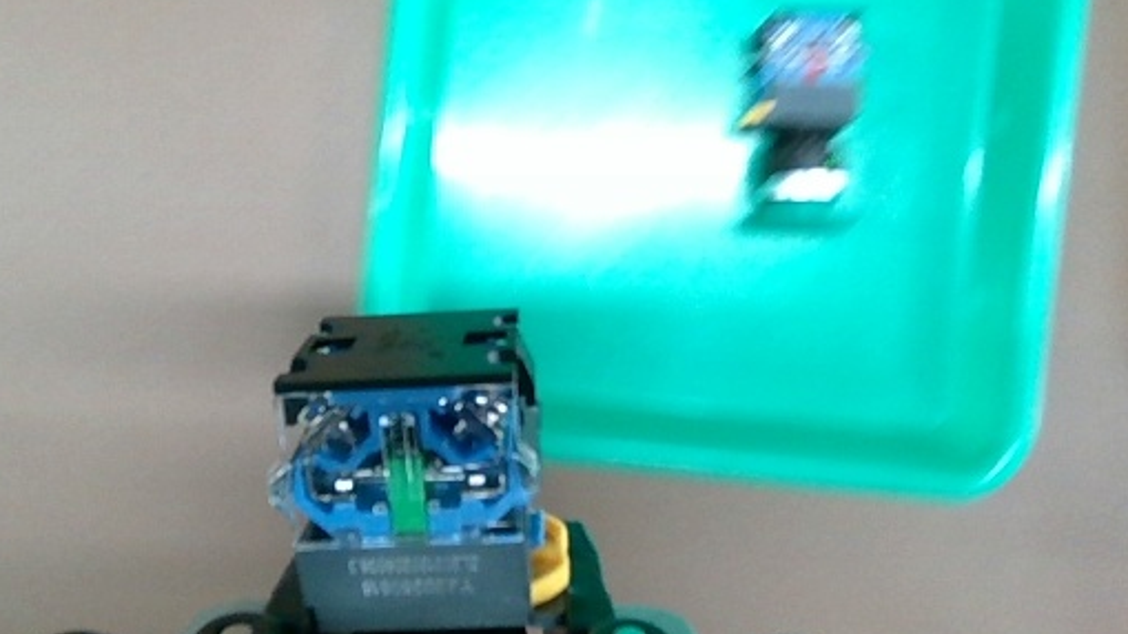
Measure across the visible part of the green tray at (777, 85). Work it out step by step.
True size ≈ 25.4 cm
Edge pixels: (391, 45), (1074, 116)
Apparent size = √((1074 − 391)² + (116 − 45)²) = 687 px
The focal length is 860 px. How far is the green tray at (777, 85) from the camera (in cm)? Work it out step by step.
Depth = focal length × true size ÷ apparent size = 860 × 25.4 ÷ 687 = 31.8 cm
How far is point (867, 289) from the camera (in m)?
0.338
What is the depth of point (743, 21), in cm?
33.7
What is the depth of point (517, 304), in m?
0.340
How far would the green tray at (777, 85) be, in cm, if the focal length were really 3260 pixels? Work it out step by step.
Depth = focal length × true size ÷ apparent size = 3260 × 25.4 ÷ 687 = 120.5 cm
